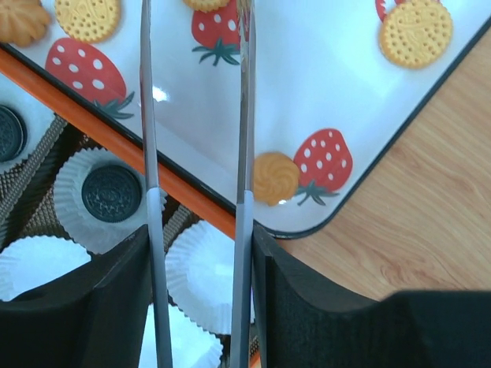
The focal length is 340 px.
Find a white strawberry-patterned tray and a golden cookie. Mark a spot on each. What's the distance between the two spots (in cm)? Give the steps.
White strawberry-patterned tray: at (340, 100), depth ≈ 26.2 cm
Golden cookie: at (417, 27), depth ≈ 24.1 cm
Difference in the image plane ≈ 6.8 cm
Depth difference = 26.2 - 24.1 = 2.1 cm
Distance = √(difference in the image plane² + depth difference²) = √(6.8² + 2.1²) = 7.1 cm
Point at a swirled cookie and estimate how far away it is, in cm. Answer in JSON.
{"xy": [18, 20], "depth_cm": 24.2}
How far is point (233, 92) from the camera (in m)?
0.263
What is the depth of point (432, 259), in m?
0.287
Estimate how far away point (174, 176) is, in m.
0.254
